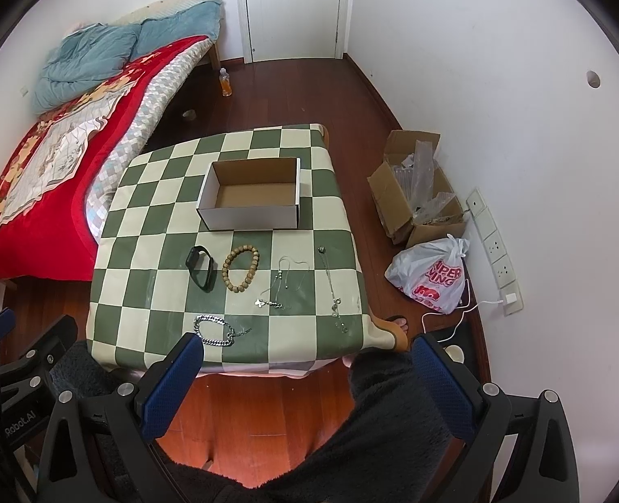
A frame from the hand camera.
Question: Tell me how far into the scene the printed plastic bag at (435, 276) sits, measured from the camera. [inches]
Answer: Roughly 28.0 inches.

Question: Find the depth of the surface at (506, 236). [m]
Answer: I'd say 0.605 metres.

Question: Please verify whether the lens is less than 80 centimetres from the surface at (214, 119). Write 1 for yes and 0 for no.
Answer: 0

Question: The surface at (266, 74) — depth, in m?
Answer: Roughly 1.690 metres from the viewpoint.

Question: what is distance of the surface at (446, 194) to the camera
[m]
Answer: I'd estimate 0.795 metres.

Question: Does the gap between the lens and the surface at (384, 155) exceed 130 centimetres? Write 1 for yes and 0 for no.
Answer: 0

